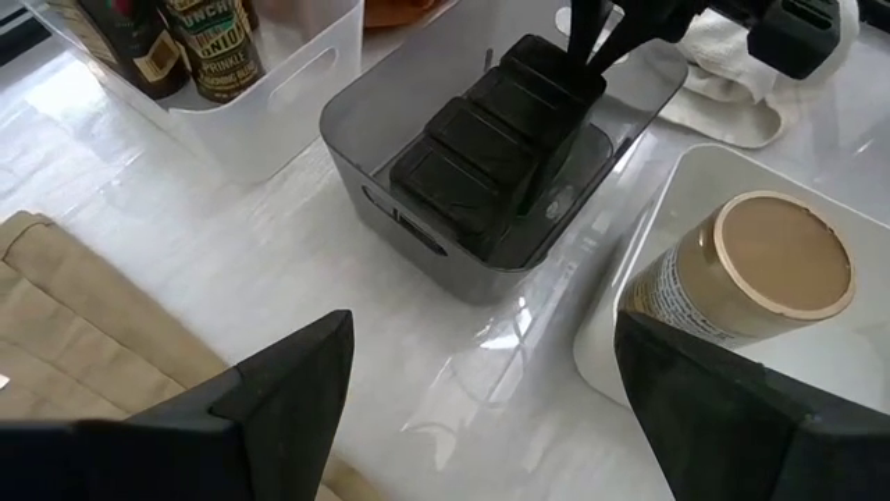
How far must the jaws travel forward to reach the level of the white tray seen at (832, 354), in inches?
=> ~5.9 in
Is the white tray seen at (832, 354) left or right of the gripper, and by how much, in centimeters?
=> right 23.5 cm
